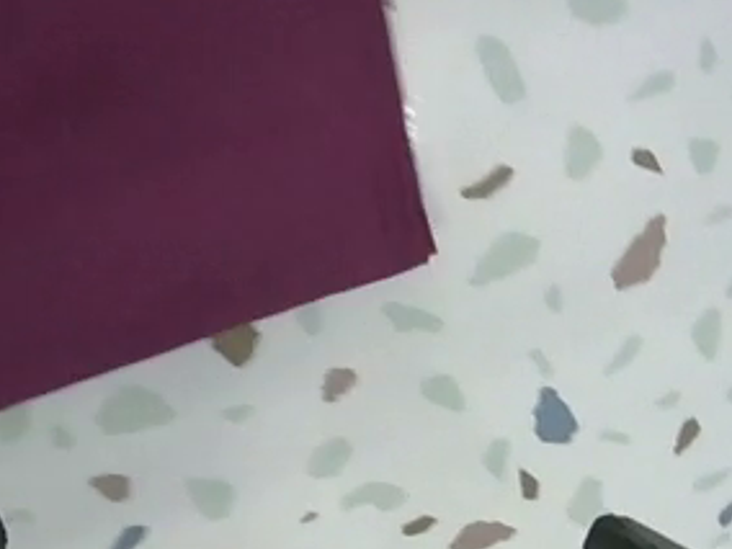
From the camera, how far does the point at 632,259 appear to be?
290 millimetres

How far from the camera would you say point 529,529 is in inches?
12.39

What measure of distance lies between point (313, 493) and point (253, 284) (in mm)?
68

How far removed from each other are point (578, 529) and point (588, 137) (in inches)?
4.97

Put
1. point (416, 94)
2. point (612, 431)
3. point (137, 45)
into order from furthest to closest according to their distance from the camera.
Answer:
point (612, 431) → point (416, 94) → point (137, 45)

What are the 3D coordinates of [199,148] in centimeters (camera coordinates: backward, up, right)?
(-23.8, 2.9, -3.9)

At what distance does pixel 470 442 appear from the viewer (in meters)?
0.295

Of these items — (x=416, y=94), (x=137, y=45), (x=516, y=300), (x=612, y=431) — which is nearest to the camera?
(x=137, y=45)

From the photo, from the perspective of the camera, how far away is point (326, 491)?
0.936 feet

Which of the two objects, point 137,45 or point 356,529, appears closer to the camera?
point 137,45

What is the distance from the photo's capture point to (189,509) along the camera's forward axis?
0.273 m

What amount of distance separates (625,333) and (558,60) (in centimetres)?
8.3

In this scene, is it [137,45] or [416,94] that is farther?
[416,94]

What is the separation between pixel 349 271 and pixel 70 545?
0.106 metres

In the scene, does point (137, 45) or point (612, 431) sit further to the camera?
point (612, 431)

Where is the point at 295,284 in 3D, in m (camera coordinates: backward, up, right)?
(-0.258, -0.003, -0.018)

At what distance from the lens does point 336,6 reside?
0.778 feet

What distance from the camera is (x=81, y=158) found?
0.231 meters

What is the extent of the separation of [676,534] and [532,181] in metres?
0.142

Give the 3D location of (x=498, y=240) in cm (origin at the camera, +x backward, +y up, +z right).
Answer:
(-27.4, 0.8, 3.5)

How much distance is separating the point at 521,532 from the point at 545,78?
139mm

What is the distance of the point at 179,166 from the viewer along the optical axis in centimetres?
23.8

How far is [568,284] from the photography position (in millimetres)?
286
